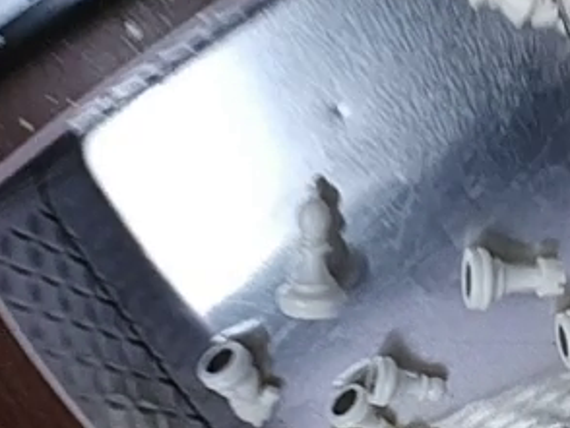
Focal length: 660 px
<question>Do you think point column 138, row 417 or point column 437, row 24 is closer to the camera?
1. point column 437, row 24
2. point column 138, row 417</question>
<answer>1</answer>
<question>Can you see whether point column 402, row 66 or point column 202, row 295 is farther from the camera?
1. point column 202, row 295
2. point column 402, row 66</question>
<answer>1</answer>
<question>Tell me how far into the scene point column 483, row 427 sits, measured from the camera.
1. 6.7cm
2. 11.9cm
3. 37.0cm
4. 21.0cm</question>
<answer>4</answer>
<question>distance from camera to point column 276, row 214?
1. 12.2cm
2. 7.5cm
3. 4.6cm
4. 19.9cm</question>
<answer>4</answer>
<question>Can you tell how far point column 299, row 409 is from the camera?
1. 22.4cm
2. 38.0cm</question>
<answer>1</answer>
